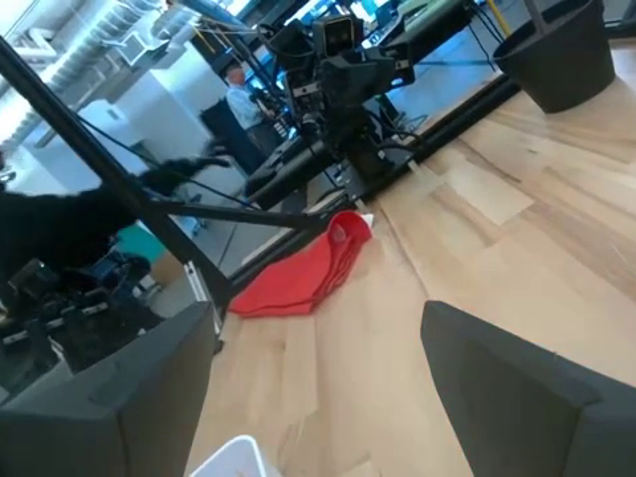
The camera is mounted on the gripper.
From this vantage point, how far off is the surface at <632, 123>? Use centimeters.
44.3
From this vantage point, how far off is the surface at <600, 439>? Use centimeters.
5.8
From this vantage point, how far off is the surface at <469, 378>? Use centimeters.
8.8
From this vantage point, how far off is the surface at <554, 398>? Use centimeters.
6.5
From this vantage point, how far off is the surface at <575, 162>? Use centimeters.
45.3
